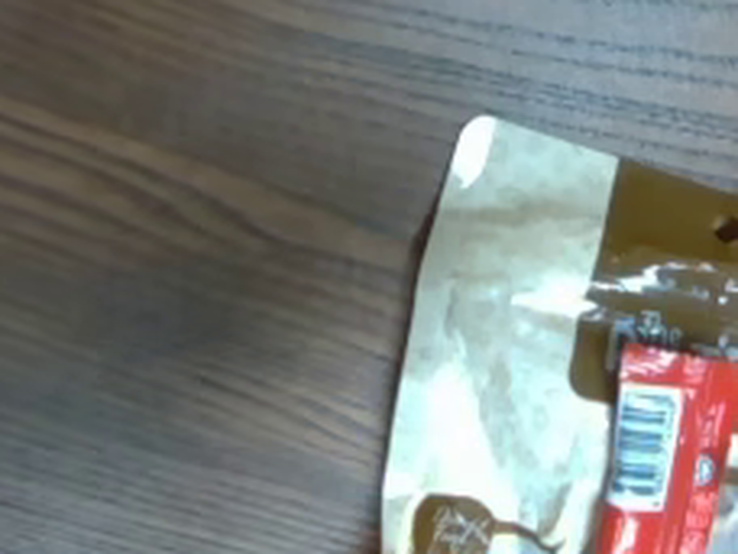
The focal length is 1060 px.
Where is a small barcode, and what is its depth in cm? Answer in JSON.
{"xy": [645, 432], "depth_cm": 26.4}
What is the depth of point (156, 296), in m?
0.28
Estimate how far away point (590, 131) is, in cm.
28.7
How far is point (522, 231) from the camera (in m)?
0.28
